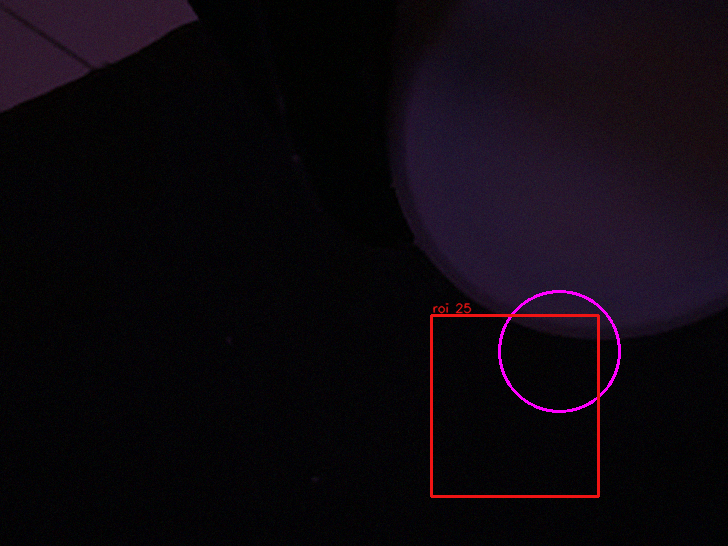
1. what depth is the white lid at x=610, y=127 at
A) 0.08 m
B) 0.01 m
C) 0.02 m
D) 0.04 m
A)
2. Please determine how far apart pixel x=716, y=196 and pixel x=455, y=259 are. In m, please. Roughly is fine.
0.02 m
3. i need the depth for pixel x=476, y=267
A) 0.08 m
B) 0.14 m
A)
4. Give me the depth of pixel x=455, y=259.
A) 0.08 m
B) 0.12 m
A)
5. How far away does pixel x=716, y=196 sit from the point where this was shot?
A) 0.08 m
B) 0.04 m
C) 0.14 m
A)
